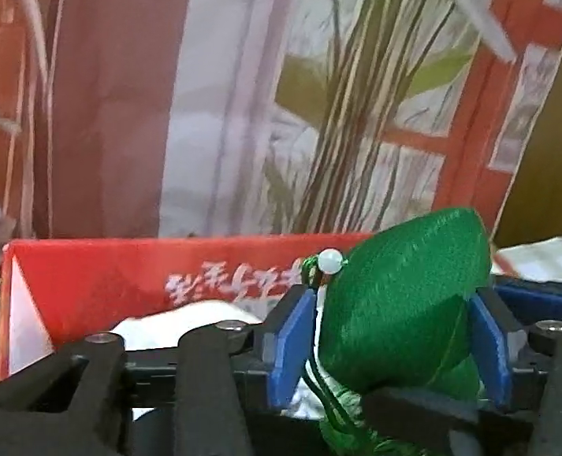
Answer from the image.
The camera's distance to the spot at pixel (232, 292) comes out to 13 in.
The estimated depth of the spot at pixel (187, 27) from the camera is 18 in.
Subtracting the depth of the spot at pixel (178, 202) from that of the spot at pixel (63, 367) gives -18 in.
